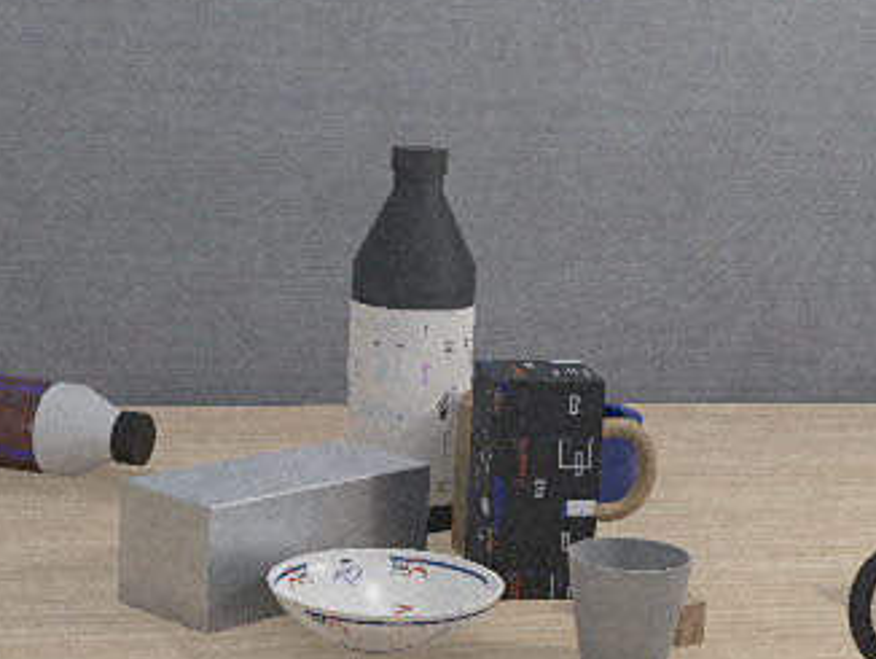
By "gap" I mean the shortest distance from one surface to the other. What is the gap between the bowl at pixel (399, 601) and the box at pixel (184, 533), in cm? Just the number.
0.5

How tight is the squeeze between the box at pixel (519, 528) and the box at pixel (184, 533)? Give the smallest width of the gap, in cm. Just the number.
2.1

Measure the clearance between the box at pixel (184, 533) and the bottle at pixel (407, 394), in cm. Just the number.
4.6

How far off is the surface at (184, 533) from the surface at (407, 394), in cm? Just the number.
20.1

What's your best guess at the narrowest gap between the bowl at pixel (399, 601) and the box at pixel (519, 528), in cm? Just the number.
3.1

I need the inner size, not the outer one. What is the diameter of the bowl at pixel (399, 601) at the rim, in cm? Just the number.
10.2

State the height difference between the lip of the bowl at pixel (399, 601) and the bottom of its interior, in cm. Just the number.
2.5

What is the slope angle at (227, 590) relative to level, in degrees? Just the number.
90

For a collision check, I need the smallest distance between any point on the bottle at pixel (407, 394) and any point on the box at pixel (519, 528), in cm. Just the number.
7.5

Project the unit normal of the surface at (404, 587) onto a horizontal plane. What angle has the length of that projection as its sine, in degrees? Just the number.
39

